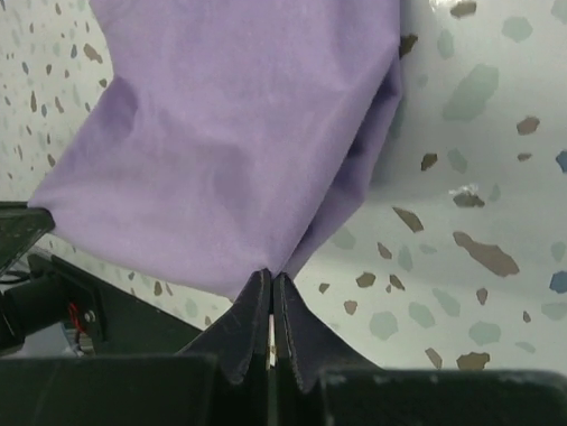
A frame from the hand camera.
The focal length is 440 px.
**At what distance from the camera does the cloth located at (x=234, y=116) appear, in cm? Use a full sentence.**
In camera coordinates, the cloth located at (x=234, y=116) has a depth of 24.2 centimetres.

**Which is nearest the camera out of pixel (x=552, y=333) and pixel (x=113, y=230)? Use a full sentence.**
Looking at pixel (x=552, y=333) and pixel (x=113, y=230), what sits nearer the lens is pixel (x=552, y=333).

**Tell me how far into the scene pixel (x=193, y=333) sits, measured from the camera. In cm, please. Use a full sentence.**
Along the camera's viewing axis, pixel (x=193, y=333) is 38.8 centimetres out.

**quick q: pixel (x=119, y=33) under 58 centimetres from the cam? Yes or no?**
Yes.

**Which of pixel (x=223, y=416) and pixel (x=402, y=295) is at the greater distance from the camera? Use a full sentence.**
Out of pixel (x=223, y=416) and pixel (x=402, y=295), the one further from the camera is pixel (x=402, y=295).

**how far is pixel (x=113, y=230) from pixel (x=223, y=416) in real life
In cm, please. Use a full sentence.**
From pixel (x=223, y=416) to pixel (x=113, y=230) it is 23.8 centimetres.

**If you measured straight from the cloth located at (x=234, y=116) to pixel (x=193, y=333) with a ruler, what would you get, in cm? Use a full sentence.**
The cloth located at (x=234, y=116) and pixel (x=193, y=333) are 22.3 centimetres apart.

